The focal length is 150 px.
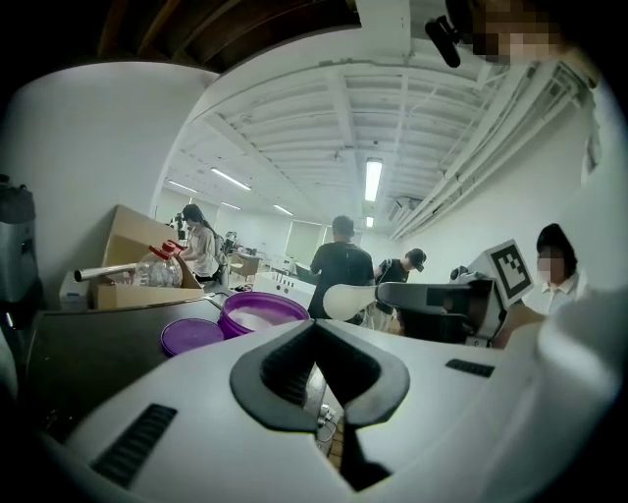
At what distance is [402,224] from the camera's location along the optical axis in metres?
3.42

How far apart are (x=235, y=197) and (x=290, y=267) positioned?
2.89 m

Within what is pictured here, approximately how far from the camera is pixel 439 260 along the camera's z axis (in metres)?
2.06

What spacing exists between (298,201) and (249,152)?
7.675 feet

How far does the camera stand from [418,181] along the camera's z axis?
2.06 m

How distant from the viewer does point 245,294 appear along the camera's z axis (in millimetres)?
309

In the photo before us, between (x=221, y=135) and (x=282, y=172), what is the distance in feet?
5.12

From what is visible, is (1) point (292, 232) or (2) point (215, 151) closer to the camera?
(2) point (215, 151)

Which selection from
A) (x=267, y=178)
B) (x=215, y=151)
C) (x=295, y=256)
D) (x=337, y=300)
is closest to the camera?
(x=337, y=300)

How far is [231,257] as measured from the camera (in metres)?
4.22

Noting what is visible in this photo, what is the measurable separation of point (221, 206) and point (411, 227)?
6.01 m

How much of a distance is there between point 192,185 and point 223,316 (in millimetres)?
5836

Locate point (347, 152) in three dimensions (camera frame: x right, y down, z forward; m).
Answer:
(0.447, -1.204, 1.670)

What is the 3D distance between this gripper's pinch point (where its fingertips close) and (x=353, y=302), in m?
0.09

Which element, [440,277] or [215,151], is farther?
[215,151]

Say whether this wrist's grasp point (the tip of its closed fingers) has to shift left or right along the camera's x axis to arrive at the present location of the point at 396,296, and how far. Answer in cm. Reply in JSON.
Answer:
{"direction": "right", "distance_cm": 8.9}

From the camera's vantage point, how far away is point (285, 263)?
454.2 cm

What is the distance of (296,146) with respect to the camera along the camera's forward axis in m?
2.09

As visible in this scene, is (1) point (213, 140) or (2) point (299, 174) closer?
(1) point (213, 140)

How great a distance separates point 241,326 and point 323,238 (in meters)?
4.33

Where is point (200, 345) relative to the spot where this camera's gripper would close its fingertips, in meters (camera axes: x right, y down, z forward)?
(-0.270, 0.176, 0.151)

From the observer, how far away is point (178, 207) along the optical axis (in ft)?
13.98

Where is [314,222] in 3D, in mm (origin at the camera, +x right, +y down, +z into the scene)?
(60, -788, 4593)

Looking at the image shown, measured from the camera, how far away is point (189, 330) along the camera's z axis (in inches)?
11.48

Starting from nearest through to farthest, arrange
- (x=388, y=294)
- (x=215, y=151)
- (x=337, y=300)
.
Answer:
1. (x=388, y=294)
2. (x=337, y=300)
3. (x=215, y=151)

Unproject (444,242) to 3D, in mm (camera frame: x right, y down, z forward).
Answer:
(2183, -90, 1971)

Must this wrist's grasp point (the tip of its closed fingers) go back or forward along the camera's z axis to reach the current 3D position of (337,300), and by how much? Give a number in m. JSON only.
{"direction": "forward", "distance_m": 0.078}
